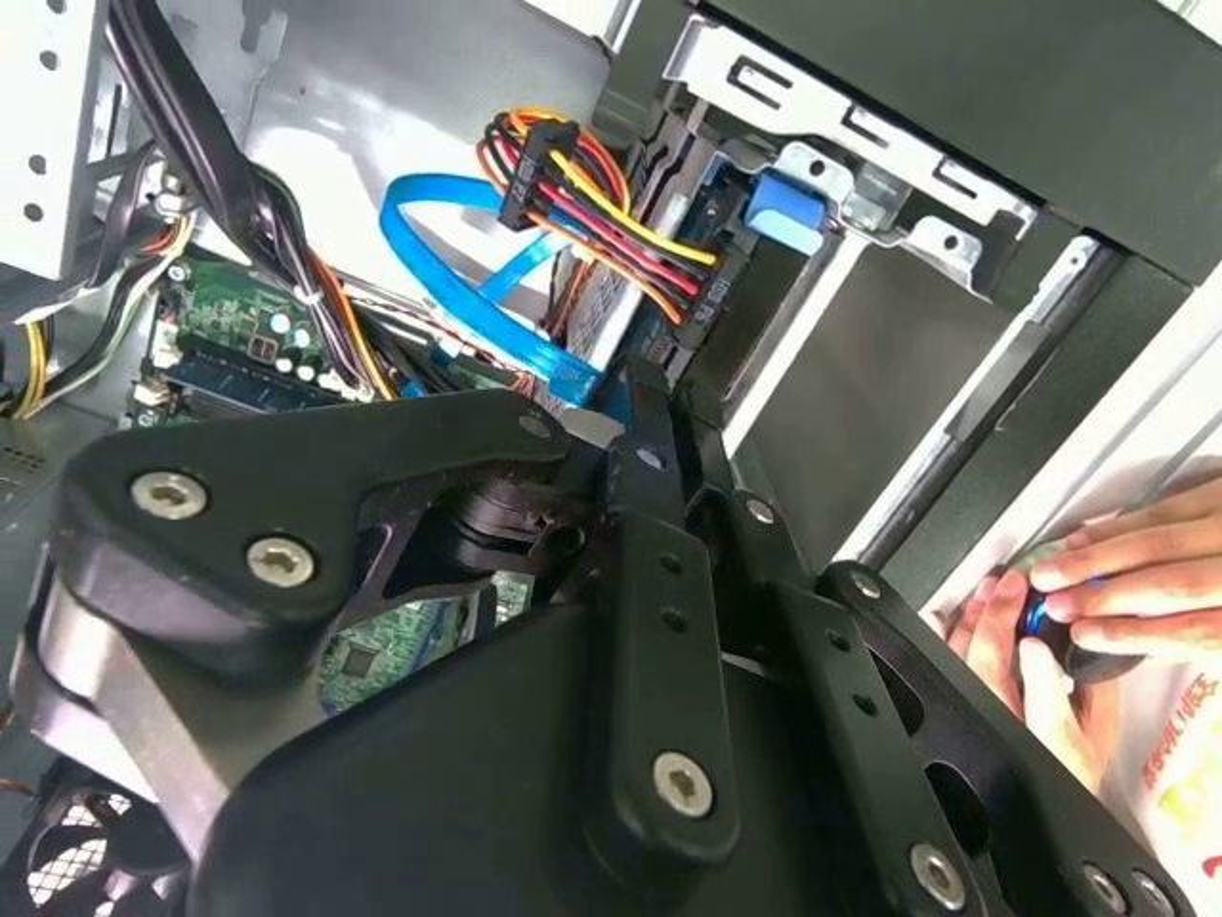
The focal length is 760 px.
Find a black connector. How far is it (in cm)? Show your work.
Position in the image: (548, 138)
Opposite edges: (519, 229), (557, 123)
Apparent size = √((557 - 519)² + (229 - 123)²) = 113 px
True size ≈ 2.4 cm
Depth = focal length · true size / apparent size = 760 · 2.4 / 113 = 16.1 cm
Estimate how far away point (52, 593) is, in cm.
6.8
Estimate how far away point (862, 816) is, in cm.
6.8
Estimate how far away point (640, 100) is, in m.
0.140
